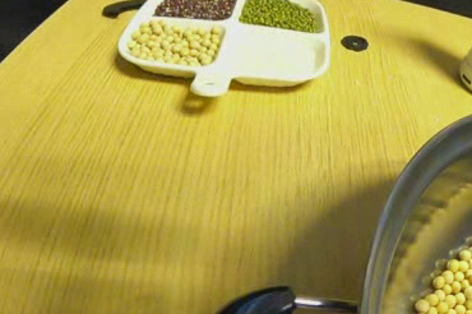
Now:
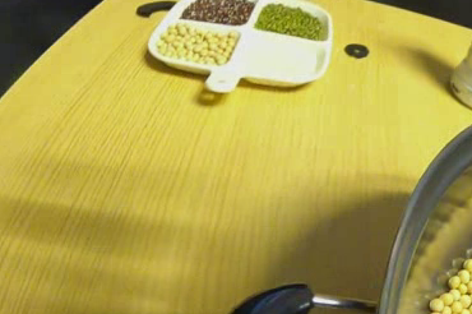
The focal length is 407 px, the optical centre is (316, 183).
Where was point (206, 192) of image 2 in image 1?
[205, 219]
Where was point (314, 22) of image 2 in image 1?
[305, 13]
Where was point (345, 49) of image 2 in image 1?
[342, 41]
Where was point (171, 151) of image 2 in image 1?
[156, 170]
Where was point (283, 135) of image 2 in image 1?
[289, 143]
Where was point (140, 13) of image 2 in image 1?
[107, 14]
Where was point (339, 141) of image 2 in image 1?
[355, 145]
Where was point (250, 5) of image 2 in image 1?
out of view
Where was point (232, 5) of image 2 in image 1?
out of view
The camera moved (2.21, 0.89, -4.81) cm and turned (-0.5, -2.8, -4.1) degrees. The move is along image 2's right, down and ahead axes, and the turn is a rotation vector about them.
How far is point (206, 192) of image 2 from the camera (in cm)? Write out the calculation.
Match in image 1: (205, 219)
Lens distortion: too large to triangulate
Depth ≈ 24.9 cm
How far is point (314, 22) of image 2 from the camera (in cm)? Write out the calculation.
Match in image 1: (305, 13)
Lens distortion: too large to triangulate
Depth ≈ 39.3 cm
